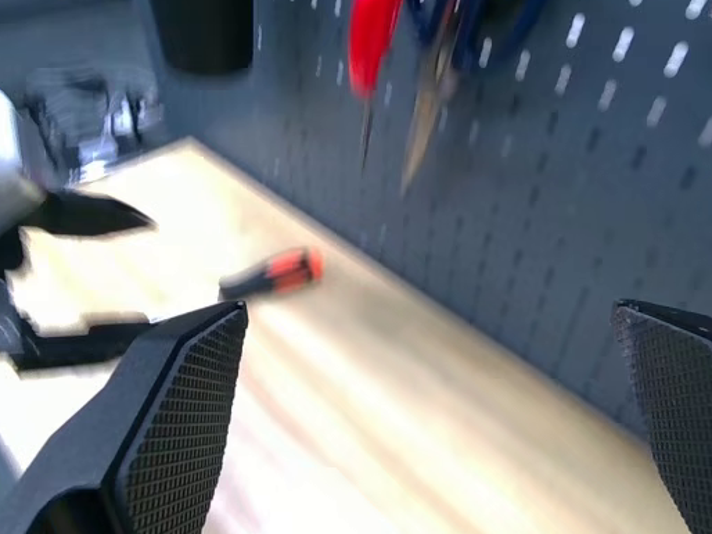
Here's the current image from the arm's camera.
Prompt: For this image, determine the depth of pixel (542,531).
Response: 31.2 cm

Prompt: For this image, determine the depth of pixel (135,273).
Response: 47.7 cm

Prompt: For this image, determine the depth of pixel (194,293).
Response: 45.8 cm

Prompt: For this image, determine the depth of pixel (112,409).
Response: 6.7 cm

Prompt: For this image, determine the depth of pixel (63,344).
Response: 25.6 cm

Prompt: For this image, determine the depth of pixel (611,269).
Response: 30.6 cm

